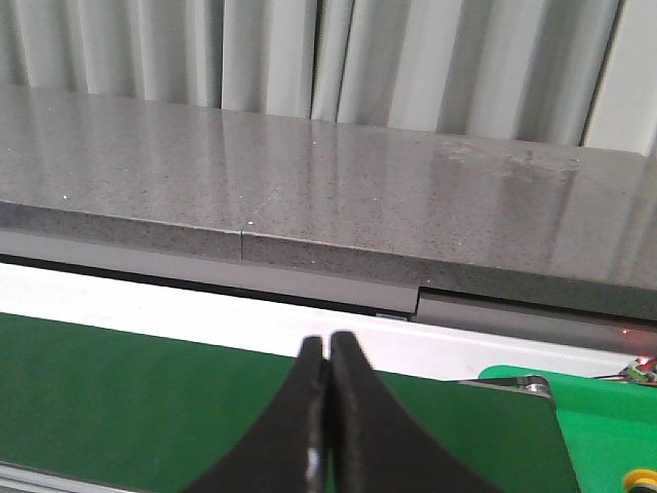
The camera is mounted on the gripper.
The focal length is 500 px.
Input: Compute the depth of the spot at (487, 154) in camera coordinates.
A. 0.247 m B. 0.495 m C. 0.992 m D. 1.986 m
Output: C
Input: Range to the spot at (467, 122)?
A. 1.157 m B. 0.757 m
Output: A
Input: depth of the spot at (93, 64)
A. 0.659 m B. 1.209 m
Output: B
